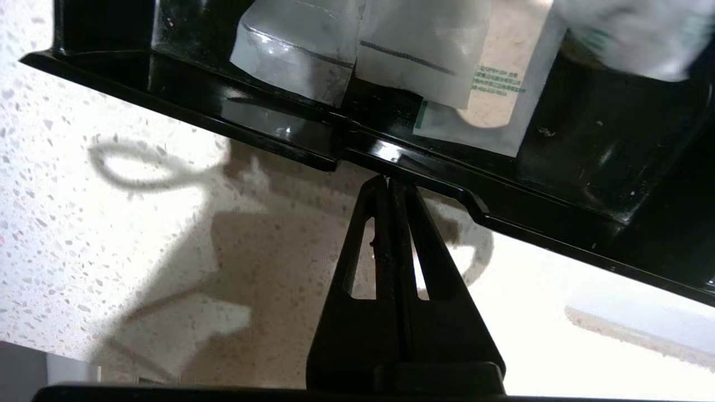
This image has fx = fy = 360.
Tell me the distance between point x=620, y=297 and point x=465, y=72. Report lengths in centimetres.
15.8 centimetres
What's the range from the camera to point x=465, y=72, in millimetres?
136 millimetres
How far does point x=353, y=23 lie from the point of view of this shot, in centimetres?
13.3 centimetres
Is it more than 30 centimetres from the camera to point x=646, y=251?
no
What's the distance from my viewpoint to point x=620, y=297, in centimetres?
19.8 centimetres
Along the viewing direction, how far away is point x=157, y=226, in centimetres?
17.9 centimetres
